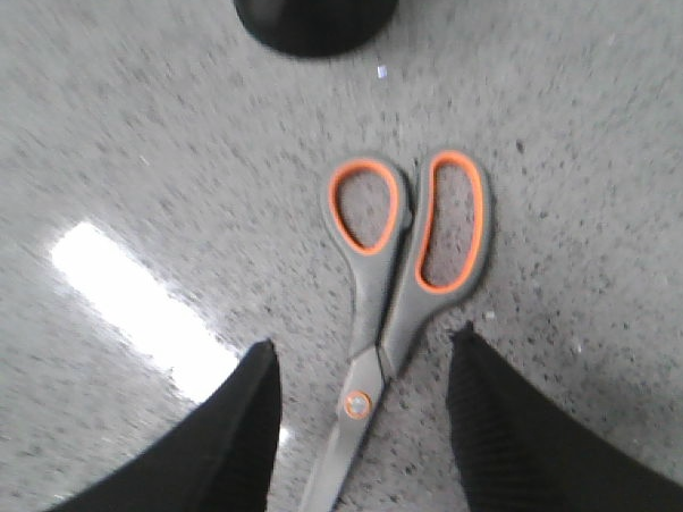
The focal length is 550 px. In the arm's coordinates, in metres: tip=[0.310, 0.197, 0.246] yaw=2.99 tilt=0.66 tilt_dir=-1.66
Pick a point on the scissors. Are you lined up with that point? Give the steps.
Scissors: at (391, 308)
Going straight down, the gripper lands at: (383, 389)
Offset right in the image ≈ 0.004 m
Offset up in the image ≈ 0.033 m
Image right, in the arm's axes = (cos(yaw), sin(yaw)) = (cos(2.99), sin(2.99)) = (-0.989, 0.151)
Image up, in the arm's axes = (-sin(yaw), cos(yaw)) = (-0.151, -0.989)
Move = offset right × image right + offset up × image up = 0.004 × (-0.989, 0.151) + 0.033 × (-0.151, -0.989) = (-0.009, -0.032) m
Target = tip + move = (0.310, 0.197) + (-0.009, -0.032) = (0.301, 0.165) m
Distance to move = √((-0.009)² + (-0.032)²) = 0.033 m
Lined up (within 0.02 m)? 0.033 ≥ 0.02, so no
